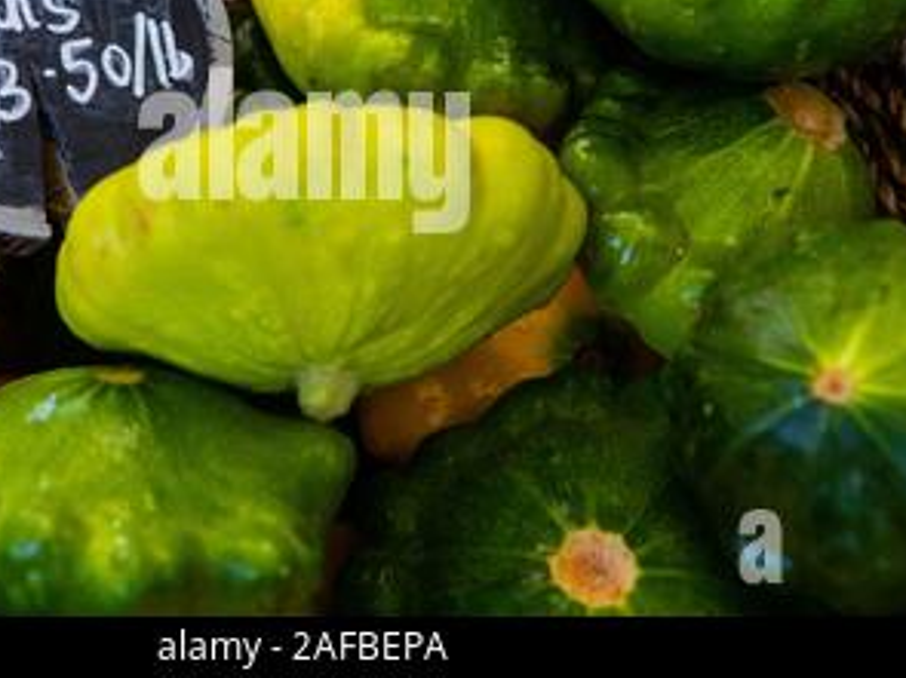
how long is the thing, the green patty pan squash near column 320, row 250 About 10.0 cm, I think.
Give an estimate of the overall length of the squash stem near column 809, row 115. That's around 1.9 cm.
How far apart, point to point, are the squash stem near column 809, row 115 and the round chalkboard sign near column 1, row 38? Roughly 17.2 cm in a straight line.
